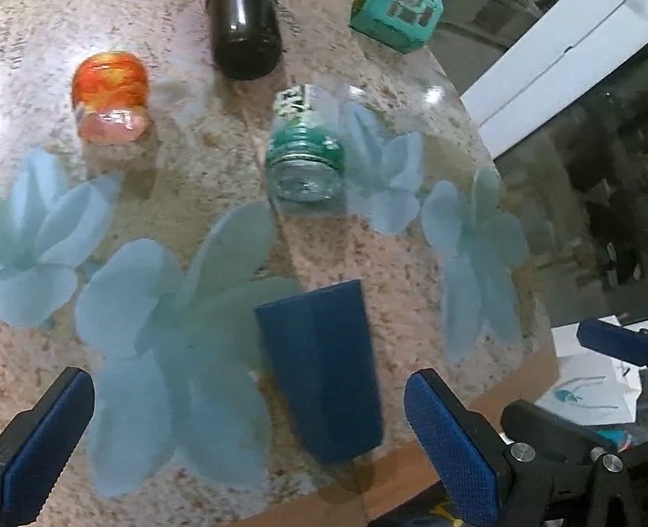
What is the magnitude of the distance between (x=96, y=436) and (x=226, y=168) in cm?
23.6

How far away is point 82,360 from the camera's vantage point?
215 mm

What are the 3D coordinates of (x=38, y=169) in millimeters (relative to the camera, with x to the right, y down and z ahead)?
(-228, -79, 231)

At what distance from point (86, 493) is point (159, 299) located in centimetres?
16.0

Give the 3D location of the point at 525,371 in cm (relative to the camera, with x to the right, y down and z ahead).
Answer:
(24.6, 12.4, 38.7)

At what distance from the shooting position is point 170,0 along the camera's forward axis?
33.0 centimetres

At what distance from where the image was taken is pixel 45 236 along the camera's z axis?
224mm

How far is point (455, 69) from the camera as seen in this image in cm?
189.6

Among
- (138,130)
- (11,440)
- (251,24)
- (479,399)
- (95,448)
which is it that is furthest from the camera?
(479,399)

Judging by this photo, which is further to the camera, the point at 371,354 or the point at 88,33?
the point at 88,33

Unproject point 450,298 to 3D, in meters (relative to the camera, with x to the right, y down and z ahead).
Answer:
(0.128, 0.034, 0.360)

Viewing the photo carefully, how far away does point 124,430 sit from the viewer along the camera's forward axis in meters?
0.21

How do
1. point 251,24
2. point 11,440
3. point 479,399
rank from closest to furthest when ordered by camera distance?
point 11,440 → point 251,24 → point 479,399

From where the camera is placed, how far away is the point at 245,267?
0.28 meters

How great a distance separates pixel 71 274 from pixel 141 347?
2.99 inches

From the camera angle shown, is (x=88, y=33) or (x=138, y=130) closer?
(x=138, y=130)

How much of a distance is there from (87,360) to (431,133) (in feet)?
1.39

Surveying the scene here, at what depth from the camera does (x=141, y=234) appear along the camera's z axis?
25.6 cm

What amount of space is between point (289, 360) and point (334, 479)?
12.3 cm

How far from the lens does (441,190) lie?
0.40 meters

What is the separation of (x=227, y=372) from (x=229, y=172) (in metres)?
0.16

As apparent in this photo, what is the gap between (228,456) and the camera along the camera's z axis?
0.24 m

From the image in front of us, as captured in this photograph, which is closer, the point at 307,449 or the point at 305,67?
the point at 307,449
